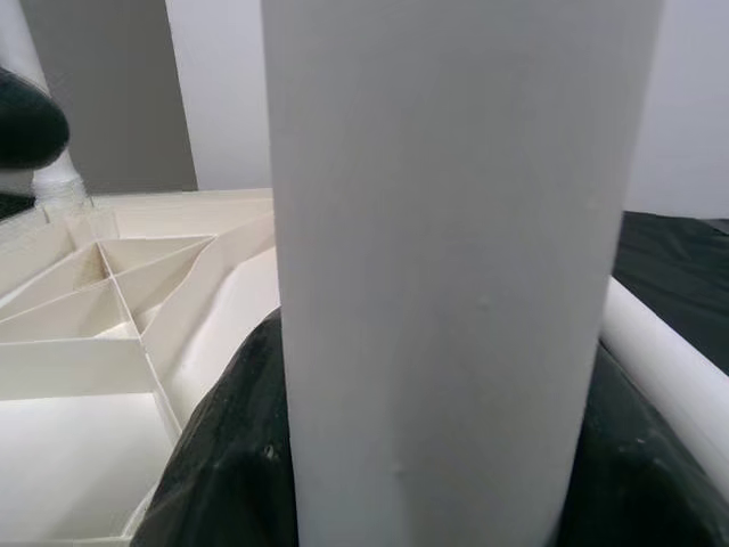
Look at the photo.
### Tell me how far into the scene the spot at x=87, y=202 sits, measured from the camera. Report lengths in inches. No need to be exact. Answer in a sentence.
The depth of the spot at x=87, y=202 is 16 in.

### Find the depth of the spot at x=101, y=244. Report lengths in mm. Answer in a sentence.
The range from the camera to the spot at x=101, y=244 is 363 mm.

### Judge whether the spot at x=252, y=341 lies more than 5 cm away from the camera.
yes

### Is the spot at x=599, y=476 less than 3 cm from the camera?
no

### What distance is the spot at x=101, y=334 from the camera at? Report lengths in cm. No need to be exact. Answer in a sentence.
Looking through the camera, the spot at x=101, y=334 is about 31 cm away.

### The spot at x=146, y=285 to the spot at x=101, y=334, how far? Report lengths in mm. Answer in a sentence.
A straight line from the spot at x=146, y=285 to the spot at x=101, y=334 would be 43 mm long.

